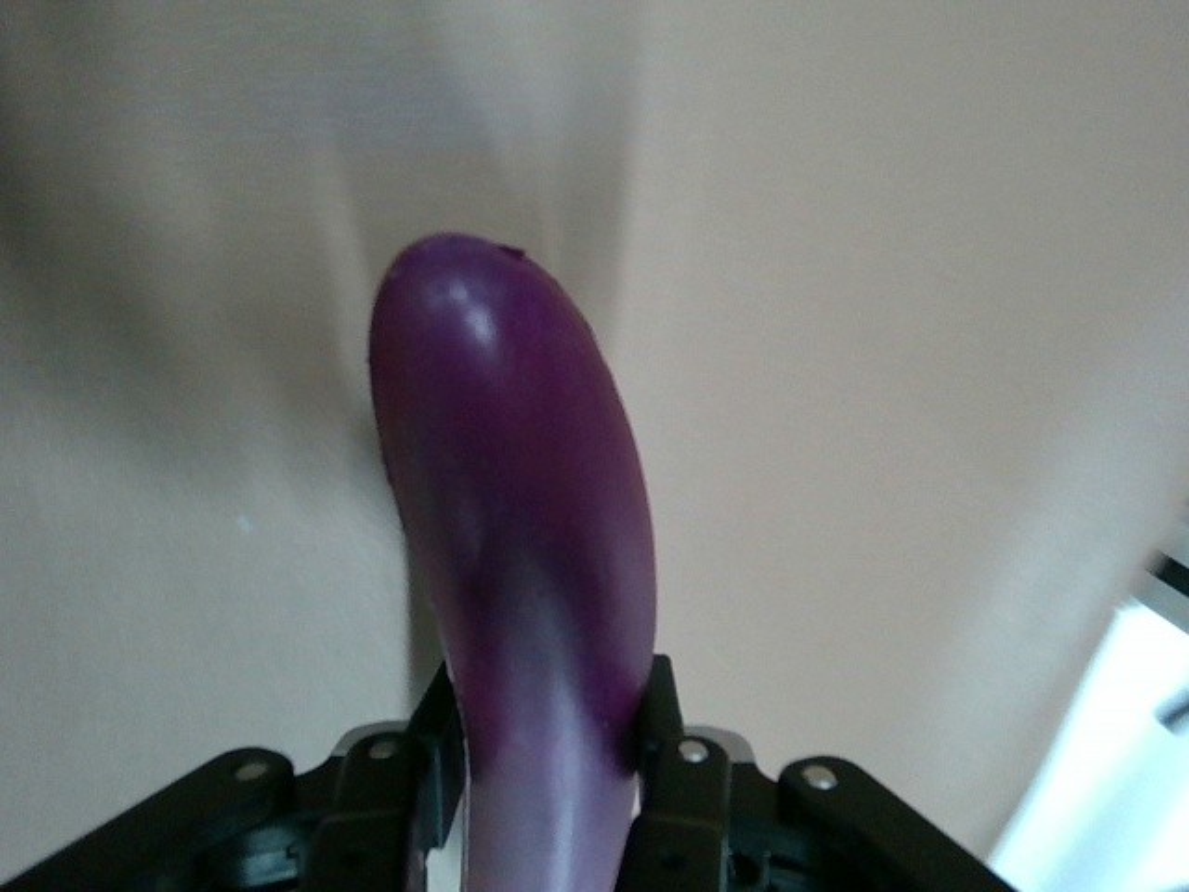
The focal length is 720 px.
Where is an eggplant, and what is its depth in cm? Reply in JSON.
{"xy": [502, 419], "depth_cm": 10.2}
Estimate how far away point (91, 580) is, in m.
0.152
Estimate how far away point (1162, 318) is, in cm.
22.7
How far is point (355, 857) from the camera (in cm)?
8.6
